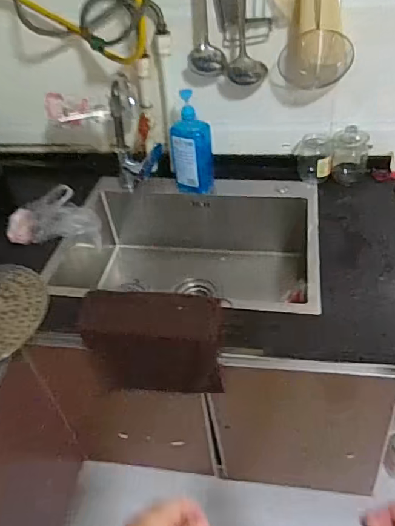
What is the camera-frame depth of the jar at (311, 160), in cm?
119.6
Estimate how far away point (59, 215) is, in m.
1.04
